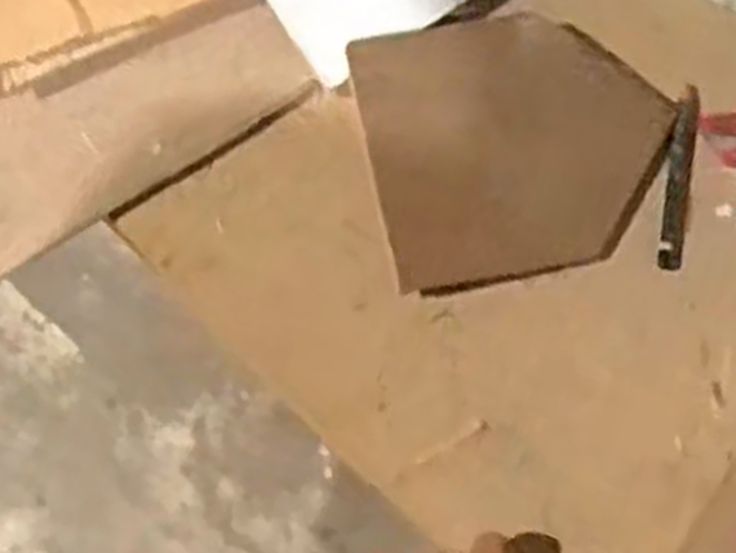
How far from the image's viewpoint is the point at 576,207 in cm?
58.9

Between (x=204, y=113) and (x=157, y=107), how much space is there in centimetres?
2.5

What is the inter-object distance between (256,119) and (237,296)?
0.313 ft

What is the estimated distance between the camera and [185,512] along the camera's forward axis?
4.238ft

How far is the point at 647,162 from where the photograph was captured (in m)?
0.593

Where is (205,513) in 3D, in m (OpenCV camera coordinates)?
(-0.186, 0.267, 1.296)

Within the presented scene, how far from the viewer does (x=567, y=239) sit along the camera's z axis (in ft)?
1.927

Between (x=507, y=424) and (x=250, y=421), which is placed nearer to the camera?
(x=507, y=424)

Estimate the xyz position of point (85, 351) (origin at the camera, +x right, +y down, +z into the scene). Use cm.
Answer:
(-33.0, 8.7, 130.5)

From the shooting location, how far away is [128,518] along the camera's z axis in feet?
4.275

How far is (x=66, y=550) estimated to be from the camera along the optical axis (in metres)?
1.291

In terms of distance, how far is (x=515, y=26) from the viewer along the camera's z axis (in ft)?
1.956

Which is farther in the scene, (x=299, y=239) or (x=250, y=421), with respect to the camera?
(x=250, y=421)

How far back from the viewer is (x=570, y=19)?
60.1 centimetres

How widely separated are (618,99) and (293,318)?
0.210 metres

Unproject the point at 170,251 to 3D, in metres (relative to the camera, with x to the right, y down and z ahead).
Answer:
(-0.103, -0.013, 0.576)

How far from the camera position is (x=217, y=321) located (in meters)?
0.570

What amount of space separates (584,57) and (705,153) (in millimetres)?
82

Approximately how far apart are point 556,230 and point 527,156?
0.042 meters

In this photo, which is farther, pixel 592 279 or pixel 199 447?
pixel 199 447

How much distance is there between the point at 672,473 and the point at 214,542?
812 millimetres
